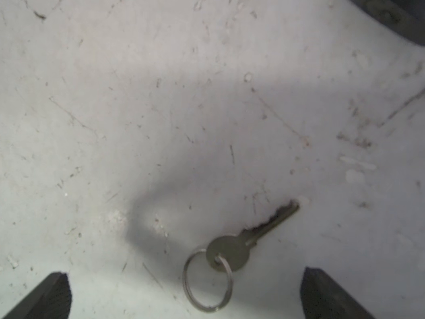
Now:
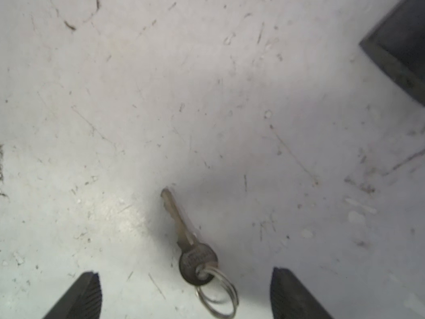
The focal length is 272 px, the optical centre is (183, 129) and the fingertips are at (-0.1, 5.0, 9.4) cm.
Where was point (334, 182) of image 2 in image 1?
[326, 141]
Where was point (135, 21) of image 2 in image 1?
[103, 0]
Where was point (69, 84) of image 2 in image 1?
[44, 75]
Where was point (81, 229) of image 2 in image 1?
[70, 224]
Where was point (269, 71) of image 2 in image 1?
[244, 31]
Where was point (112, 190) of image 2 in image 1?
[98, 179]
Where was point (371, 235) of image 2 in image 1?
[373, 193]
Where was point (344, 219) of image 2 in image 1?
[341, 180]
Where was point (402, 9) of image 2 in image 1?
out of view
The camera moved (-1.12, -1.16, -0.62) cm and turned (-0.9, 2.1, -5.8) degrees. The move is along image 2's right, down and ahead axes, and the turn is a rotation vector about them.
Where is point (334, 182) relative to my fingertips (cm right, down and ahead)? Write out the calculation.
In image 1: (326, 141)
Lens distortion: small
Corrected for the turn = (326, 141) rotated by (0.9, -2.1, 5.8) degrees = (312, 150)
Disparity in y = 150 − 182 = -32 px
Pixels from centre = 150 − 129 = 21 px
Depth = (focal length × move down − pixels from centre × move ahead) / disparity = (272 × (-1.16) − 21 × (-0.62)) / (-32) = (-315.52 − (-13.02)) / (-32) = -302.5 / (-32) = 9.5 cm
Right of the camera ≈ 5.3 cm
Down from the camera ≈ 1.7 cm
From the fingertips = (right, down, depth) − fingertips = (5.3, 1.7, 9.5) − (-0.1, 5.0, 9.4) = (5.4, -3.3, 0.1) cm
Between the fingers? no
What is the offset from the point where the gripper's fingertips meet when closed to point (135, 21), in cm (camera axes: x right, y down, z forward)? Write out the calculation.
In image 1: (103, 0)
Lens distortion: small
Corrected for the turn = (103, 0) rotated by (0.9, -2.1, 5.8) degrees = (105, -15)
Disparity in y = -15 − 21 = -36 px
Pixels from centre = -15 − 129 = -144 px
Depth = (focal length × move down − pixels from centre × move ahead) / disparity = (272 × (-1.16) − (-144) × (-0.62)) / (-36) = (-315.52 − 89.28) / (-36) = -404.8 / (-36) = 11.2 cm
Right of the camera ≈ -1.9 cm
Down from the camera ≈ -4.1 cm
From the fingertips = (right, down, depth) − fingertips = (-1.9, -4.1, 11.2) − (-0.1, 5.0, 9.4) = (-1.8, -9.1, 1.8) cm
Between the fingers? no
